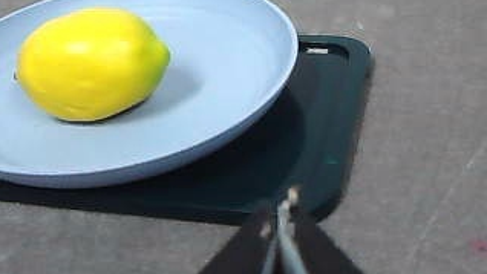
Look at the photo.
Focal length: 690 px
Does the lemon located at (91,63) appear somewhere other than right of the photo's centre? yes
To move the lemon located at (91,63) off the picture by the shortest route, should it be slid left or right? left
